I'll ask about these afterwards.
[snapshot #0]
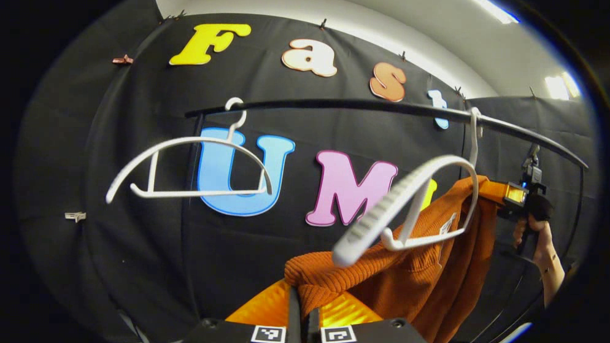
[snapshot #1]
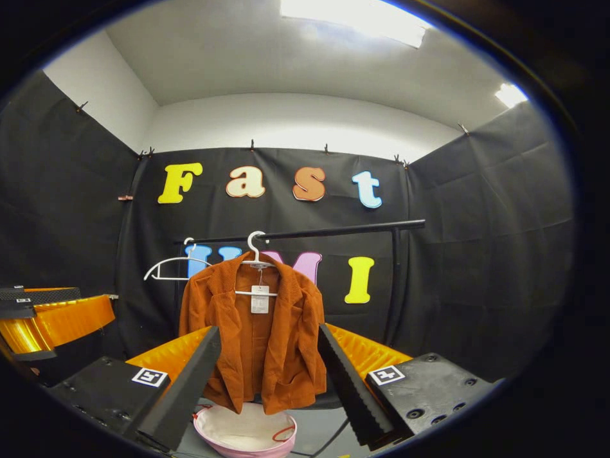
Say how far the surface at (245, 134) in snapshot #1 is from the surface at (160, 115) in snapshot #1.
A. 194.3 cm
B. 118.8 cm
B. 118.8 cm
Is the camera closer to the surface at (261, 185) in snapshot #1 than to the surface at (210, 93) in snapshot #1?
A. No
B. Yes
B. Yes
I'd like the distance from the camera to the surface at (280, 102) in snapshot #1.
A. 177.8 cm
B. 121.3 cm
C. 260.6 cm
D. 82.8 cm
A. 177.8 cm
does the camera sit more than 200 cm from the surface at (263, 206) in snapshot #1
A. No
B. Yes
A. No
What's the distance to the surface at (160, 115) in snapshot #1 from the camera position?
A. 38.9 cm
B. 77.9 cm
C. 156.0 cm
C. 156.0 cm
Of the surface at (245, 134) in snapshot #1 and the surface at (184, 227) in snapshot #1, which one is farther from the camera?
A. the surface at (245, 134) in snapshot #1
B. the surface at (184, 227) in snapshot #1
A. the surface at (245, 134) in snapshot #1
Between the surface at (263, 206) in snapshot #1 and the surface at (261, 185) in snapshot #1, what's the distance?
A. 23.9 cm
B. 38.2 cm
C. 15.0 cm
C. 15.0 cm
